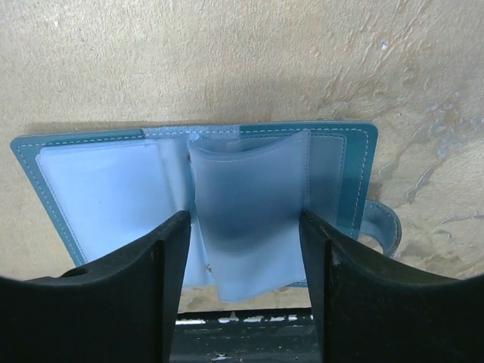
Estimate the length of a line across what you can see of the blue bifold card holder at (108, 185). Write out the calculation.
Real span ≈ 17.7 cm
Edge pixels: (52, 219), (387, 207)
Span in pixels = √((387 − 52)² + (219 − 207)²) = 335 px
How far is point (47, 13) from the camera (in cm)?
10.8
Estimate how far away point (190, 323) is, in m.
0.206
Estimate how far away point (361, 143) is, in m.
0.131
